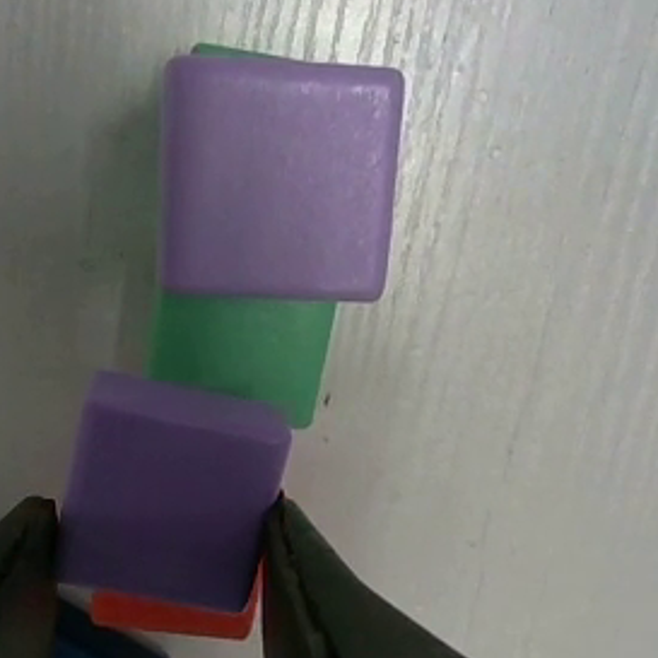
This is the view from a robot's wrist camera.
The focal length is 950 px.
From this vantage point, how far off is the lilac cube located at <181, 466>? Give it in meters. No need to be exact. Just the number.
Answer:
0.13
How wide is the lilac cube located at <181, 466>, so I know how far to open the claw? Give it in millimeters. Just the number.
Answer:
28
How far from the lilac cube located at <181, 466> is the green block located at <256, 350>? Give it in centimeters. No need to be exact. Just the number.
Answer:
3
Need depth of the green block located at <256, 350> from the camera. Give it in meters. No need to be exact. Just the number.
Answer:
0.16
